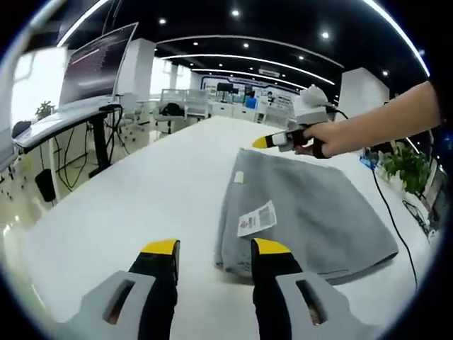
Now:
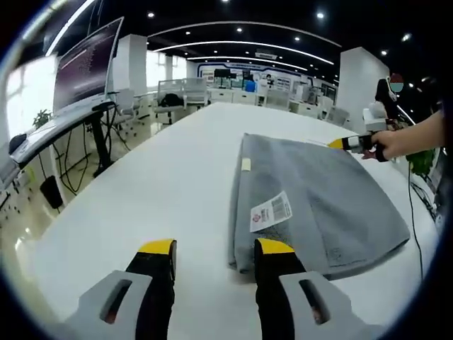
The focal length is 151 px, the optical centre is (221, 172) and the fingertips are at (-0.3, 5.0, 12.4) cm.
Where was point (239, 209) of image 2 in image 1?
[229, 216]
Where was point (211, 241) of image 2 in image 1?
[202, 243]
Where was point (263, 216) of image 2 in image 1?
[250, 223]
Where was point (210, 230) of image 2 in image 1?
[201, 233]
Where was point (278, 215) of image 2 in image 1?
[264, 223]
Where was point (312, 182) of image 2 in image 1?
[299, 195]
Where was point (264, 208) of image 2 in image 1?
[251, 216]
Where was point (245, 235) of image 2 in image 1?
[233, 239]
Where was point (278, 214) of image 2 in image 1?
[264, 221]
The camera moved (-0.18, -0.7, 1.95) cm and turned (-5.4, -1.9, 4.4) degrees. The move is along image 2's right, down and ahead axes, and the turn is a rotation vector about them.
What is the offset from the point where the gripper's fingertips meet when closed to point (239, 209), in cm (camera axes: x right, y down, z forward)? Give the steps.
Match in image 1: (229, 216)
Lens distortion: too large to triangulate
Depth by eye ≈ 17.4 cm
Right of the camera = (x - centre x) · depth / focal length = (239 - 221) · 17.4 / 151 = 2.1 cm
Down from the camera = (y - centre y) · depth / focal length = (209 - 172) · 17.4 / 151 = 4.3 cm
Offset = (right, down, depth) - fingertips = (2.1, 4.3, 17.4) - (-0.3, 5.0, 12.4) = (2.4, -0.7, 5.0) cm
Between the fingers? no
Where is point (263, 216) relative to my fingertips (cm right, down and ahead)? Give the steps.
Match in image 1: (250, 223)
Lens distortion: small
With the camera's turn undone = (250, 223) rotated by (5.4, 1.9, -4.4) degrees = (258, 205)
Shift in y = 205 - 216 = -11 px
Pixels from centre = 205 - 172 = 33 px
Depth = (focal length · move down - pixels from centre · move ahead) / shift = (151 · (-0.7) - 33 · 1.95) / (-11) = (-105.7 - 64.35) / (-11) = -170.05 / (-11) = 15.5 cm
Right of the camera ≈ 4.6 cm
Down from the camera ≈ 4.8 cm
Offset = (right, down, depth) - fingertips = (4.6, 4.8, 15.5) - (-0.3, 5.0, 12.4) = (4.9, -0.2, 3.1) cm
Between the fingers? no
